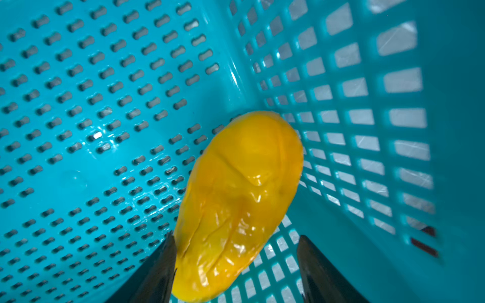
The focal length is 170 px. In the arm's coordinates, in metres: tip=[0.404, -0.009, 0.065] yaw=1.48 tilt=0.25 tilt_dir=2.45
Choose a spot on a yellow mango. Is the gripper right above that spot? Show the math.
Yellow mango: pixel (236, 204)
Spot straight below the gripper: (238, 245)
Error right in the picture ≈ -0.001 m
Error up in the picture ≈ 0.025 m
Picture right, in the arm's axes = (cos(yaw), sin(yaw)) = (cos(1.48), sin(1.48)) = (0.091, 0.996)
Picture up, in the arm's axes = (-sin(yaw), cos(yaw)) = (-0.996, 0.091)
Move = error right * picture right + error up * picture up = -0.001 * (0.091, 0.996) + 0.025 * (-0.996, 0.091) = (-0.025, 0.001) m
Goal = tip + move = (0.404, -0.009) + (-0.025, 0.001) = (0.379, -0.008) m
Distance to move = sqrt((-0.025)^2 + 0.001^2) = 0.025 m
Lined up (within 0.02 m)? 0.025 >= 0.02, so no
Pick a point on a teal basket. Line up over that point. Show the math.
Teal basket: pixel (105, 105)
Spot straight below the gripper: (238, 245)
Error right in the picture ≈ -0.082 m
Error up in the picture ≈ 0.069 m
Picture right, in the arm's axes = (cos(yaw), sin(yaw)) = (cos(1.48), sin(1.48)) = (0.091, 0.996)
Picture up, in the arm's axes = (-sin(yaw), cos(yaw)) = (-0.996, 0.091)
Move = error right * picture right + error up * picture up = -0.082 * (0.091, 0.996) + 0.069 * (-0.996, 0.091) = (-0.076, -0.075) m
Goal = tip + move = (0.404, -0.009) + (-0.076, -0.075) = (0.328, -0.084) m
Distance to move = sqrt((-0.076)^2 + (-0.075)^2) = 0.107 m
Lined up already (within 0.02 m)? 0.107 >= 0.02, so no
